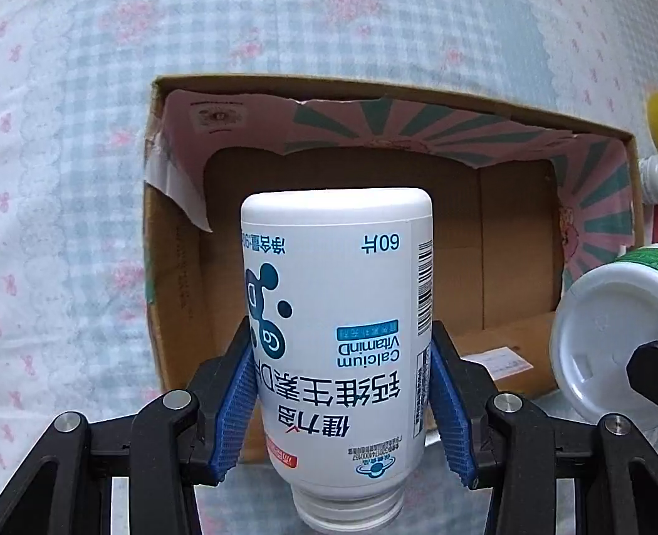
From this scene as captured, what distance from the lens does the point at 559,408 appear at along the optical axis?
1.024ft

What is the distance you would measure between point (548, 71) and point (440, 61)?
126 millimetres

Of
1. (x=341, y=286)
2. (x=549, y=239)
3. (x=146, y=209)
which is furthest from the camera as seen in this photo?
(x=549, y=239)

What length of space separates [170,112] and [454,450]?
0.527ft

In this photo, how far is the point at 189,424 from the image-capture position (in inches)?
2.97

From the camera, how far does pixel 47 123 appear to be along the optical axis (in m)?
0.205

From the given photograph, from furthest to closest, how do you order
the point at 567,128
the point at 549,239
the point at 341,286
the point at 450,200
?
the point at 549,239
the point at 450,200
the point at 567,128
the point at 341,286

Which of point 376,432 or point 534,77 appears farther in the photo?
point 534,77

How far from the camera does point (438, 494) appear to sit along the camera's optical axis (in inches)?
11.47

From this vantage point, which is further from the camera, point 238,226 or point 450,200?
point 450,200

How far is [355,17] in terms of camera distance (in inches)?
9.72

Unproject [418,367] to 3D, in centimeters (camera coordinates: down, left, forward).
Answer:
(2.4, -2.1, 8.9)

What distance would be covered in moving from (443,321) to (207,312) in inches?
6.63

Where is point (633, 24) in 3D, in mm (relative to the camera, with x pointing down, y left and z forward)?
(-320, -415, 321)

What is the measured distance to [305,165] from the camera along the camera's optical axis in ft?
0.800

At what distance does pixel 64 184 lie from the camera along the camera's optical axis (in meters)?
0.213

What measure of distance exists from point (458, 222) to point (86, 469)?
0.888ft

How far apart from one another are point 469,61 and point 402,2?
74 mm

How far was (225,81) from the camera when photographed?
0.145 metres

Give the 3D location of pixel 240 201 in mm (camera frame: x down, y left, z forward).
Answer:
(-41, 56, 236)

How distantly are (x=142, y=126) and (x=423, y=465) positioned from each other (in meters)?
0.334

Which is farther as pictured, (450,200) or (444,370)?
(450,200)

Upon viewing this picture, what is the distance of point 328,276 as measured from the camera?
0.077 meters
